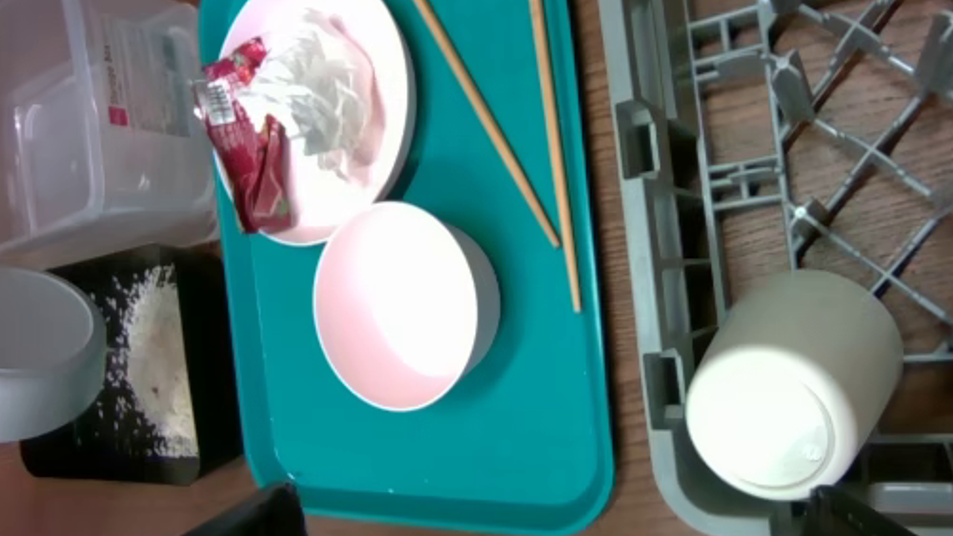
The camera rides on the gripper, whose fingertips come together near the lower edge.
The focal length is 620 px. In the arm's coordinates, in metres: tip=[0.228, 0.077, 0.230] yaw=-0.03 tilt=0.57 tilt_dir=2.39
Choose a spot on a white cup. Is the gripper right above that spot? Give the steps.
White cup: at (797, 373)
Spot straight below the gripper: (712, 374)
Gap right in the image ≈ 0.028 m
Gap up in the image ≈ 0.003 m
Image right, in the arm's axes = (cos(yaw), sin(yaw)) = (cos(-0.03), sin(-0.03)) = (1.000, -0.030)
Image up, in the arm's axes = (-sin(yaw), cos(yaw)) = (0.030, 1.000)
Move = gap right · image right + gap up · image up = 0.028 · (1.000, -0.030) + 0.003 · (0.030, 1.000) = (0.028, 0.002) m
New position = tip + move = (0.228, 0.077) + (0.028, 0.002) = (0.256, 0.079) m
Length of the move = √(0.028² + 0.002²) = 0.028 m
Lined up (within 0.02 m)? 0.028 ≥ 0.02, so no
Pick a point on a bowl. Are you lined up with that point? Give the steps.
Bowl: at (406, 276)
Spot straight below the gripper: (712, 374)
Gap right in the image ≈ -0.212 m
Gap up in the image ≈ 0.026 m
Image right, in the arm's axes = (cos(yaw), sin(yaw)) = (cos(-0.03), sin(-0.03)) = (1.000, -0.030)
Image up, in the arm's axes = (-sin(yaw), cos(yaw)) = (0.030, 1.000)
Move = gap right · image right + gap up · image up = -0.212 · (1.000, -0.030) + 0.026 · (0.030, 1.000) = (-0.211, 0.032) m
New position = tip + move = (0.228, 0.077) + (-0.211, 0.032) = (0.017, 0.109) m
Length of the move = √((-0.211)² + 0.032²) = 0.213 m
Lined up (within 0.02 m)? 0.213 ≥ 0.02, so no
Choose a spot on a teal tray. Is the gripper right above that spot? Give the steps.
Teal tray: at (493, 462)
Spot straight below the gripper: (712, 374)
Gap right in the image ≈ -0.154 m
Gap up in the image ≈ -0.090 m
Image right, in the arm's axes = (cos(yaw), sin(yaw)) = (cos(-0.03), sin(-0.03)) = (1.000, -0.030)
Image up, in the arm's axes = (-sin(yaw), cos(yaw)) = (0.030, 1.000)
Move = gap right · image right + gap up · image up = -0.154 · (1.000, -0.030) + (-0.090) · (0.030, 1.000) = (-0.157, -0.085) m
New position = tip + move = (0.228, 0.077) + (-0.157, -0.085) = (0.071, -0.008) m
Length of the move = √((-0.157)² + (-0.085)²) = 0.179 m
Lined up (within 0.02 m)? 0.179 ≥ 0.02, so no
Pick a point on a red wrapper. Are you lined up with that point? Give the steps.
Red wrapper: at (248, 149)
Spot straight below the gripper: (712, 374)
Gap right in the image ≈ -0.341 m
Gap up in the image ≈ 0.113 m
Image right, in the arm's axes = (cos(yaw), sin(yaw)) = (cos(-0.03), sin(-0.03)) = (1.000, -0.030)
Image up, in the arm's axes = (-sin(yaw), cos(yaw)) = (0.030, 1.000)
Move = gap right · image right + gap up · image up = -0.341 · (1.000, -0.030) + 0.113 · (0.030, 1.000) = (-0.338, 0.123) m
New position = tip + move = (0.228, 0.077) + (-0.338, 0.123) = (-0.110, 0.200) m
Length of the move = √((-0.338)² + 0.123²) = 0.360 m
Lined up (within 0.02 m)? 0.360 ≥ 0.02, so no
